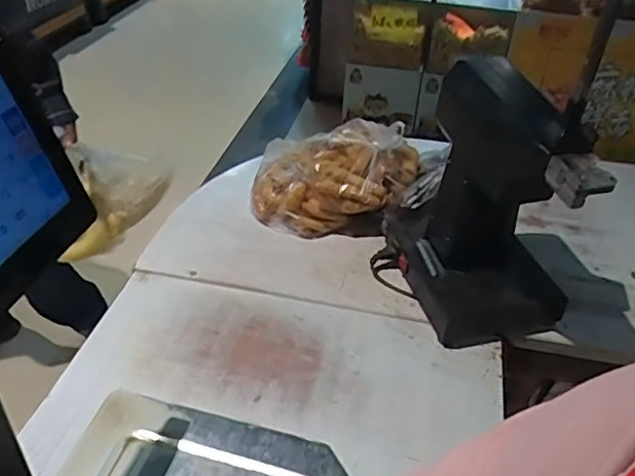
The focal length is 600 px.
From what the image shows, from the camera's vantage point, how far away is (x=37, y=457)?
2.303 feet

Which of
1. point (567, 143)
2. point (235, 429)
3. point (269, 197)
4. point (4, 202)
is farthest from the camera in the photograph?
point (269, 197)

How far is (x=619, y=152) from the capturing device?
247.1 cm

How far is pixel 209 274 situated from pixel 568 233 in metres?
0.639

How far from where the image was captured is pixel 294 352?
35.30 inches

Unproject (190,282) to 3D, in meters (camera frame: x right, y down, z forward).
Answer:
(-0.216, 0.076, 1.020)

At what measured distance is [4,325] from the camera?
6.158ft

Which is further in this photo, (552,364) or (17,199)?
(552,364)

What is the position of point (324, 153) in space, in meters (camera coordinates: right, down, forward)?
(0.012, -0.156, 1.100)

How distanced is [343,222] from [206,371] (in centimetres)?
38.1

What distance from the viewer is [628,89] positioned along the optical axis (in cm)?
206.3

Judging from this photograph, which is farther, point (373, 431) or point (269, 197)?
point (269, 197)

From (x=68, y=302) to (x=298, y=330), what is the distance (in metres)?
0.975

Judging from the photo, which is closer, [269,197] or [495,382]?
[495,382]

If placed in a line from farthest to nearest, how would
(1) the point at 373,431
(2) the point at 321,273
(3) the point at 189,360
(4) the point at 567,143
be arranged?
1. (2) the point at 321,273
2. (3) the point at 189,360
3. (1) the point at 373,431
4. (4) the point at 567,143

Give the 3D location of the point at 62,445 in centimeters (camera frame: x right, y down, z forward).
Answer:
(-30.6, 24.9, 71.8)

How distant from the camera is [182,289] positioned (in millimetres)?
1006

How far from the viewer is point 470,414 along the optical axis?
2.682 feet

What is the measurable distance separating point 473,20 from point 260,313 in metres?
1.497

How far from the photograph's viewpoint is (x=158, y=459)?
1.965ft

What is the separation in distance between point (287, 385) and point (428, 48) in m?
1.902

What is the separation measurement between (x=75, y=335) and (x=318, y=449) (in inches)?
57.56

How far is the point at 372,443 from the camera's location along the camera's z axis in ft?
2.571
